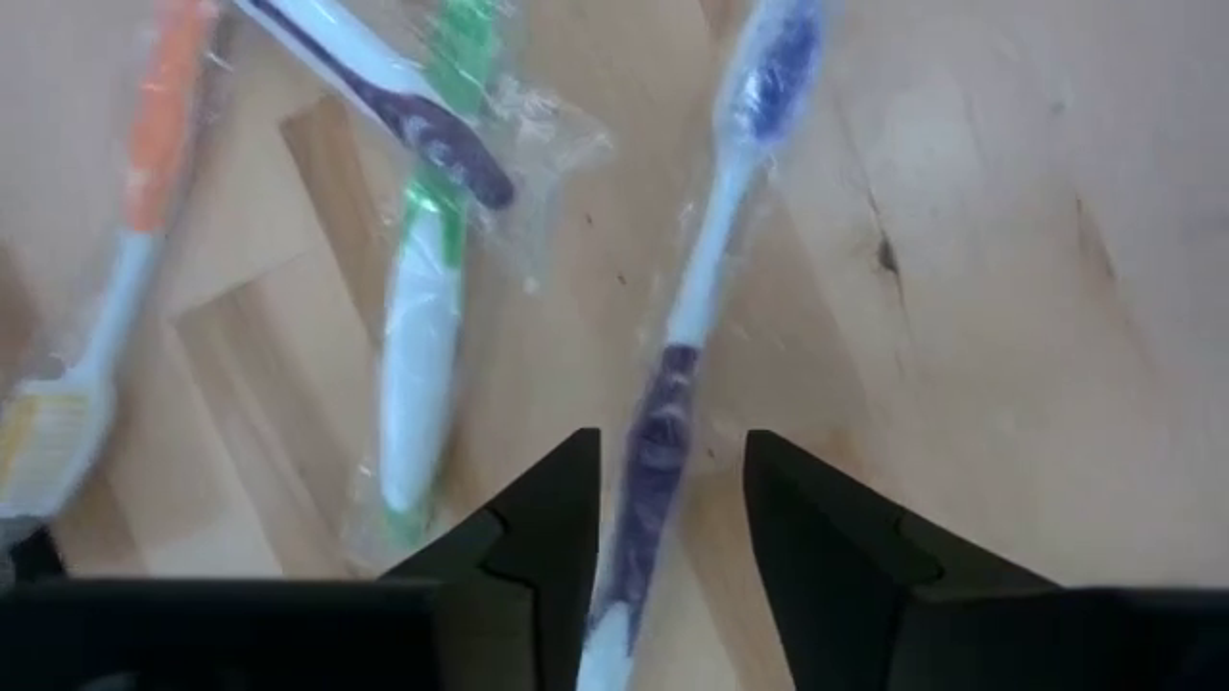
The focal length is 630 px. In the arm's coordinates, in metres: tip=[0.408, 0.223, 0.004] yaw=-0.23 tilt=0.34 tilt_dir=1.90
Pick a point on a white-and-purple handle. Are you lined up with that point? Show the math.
White-and-purple handle: at (676, 365)
Spot straight below the gripper: (680, 441)
Gap right in the image ≈ 0.000 m
Gap up in the image ≈ 0.014 m
Image right, in the arm's axes = (cos(yaw), sin(yaw)) = (cos(-0.23), sin(-0.23)) = (0.974, -0.228)
Image up, in the arm's axes = (-sin(yaw), cos(yaw)) = (0.228, 0.974)
Move = gap right × image right + gap up × image up = 0.000 × (0.974, -0.228) + 0.014 × (0.228, 0.974) = (0.003, 0.014) m
Target = tip + move = (0.408, 0.223) + (0.003, 0.014) = (0.411, 0.237) m
Length of the move = √(0.003² + 0.014²) = 0.014 m
Lined up (within 0.02 m)? 0.014 < 0.02, so yes
